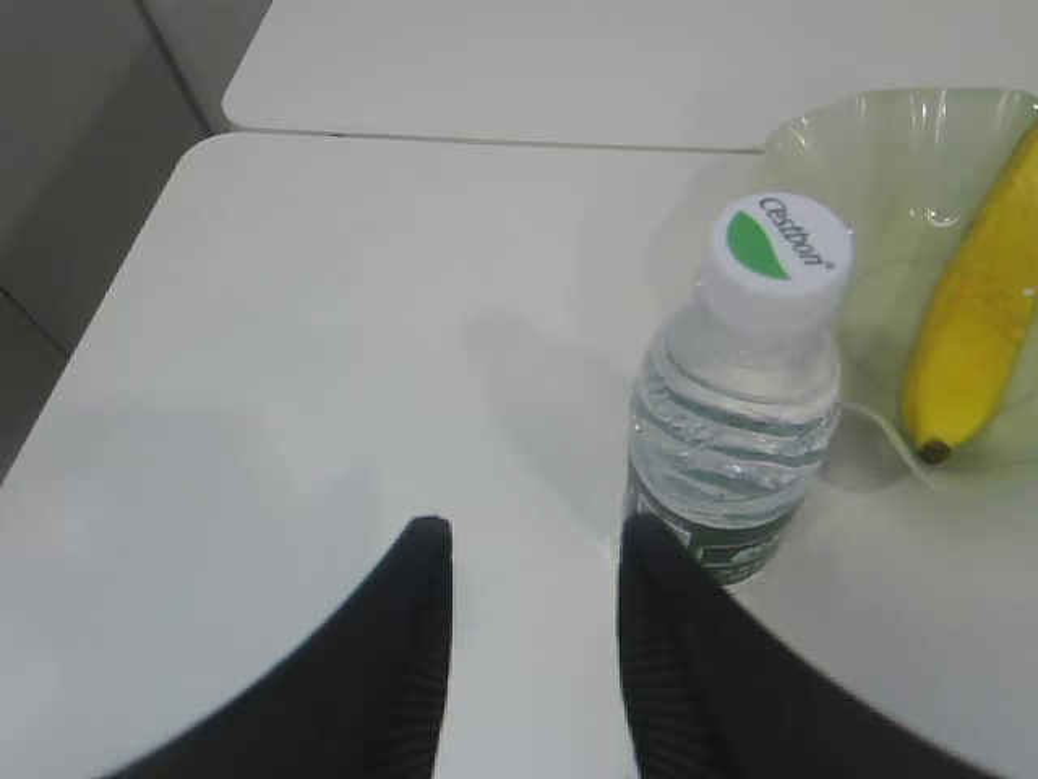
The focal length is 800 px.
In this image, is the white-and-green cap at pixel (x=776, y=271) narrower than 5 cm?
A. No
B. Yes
B. Yes
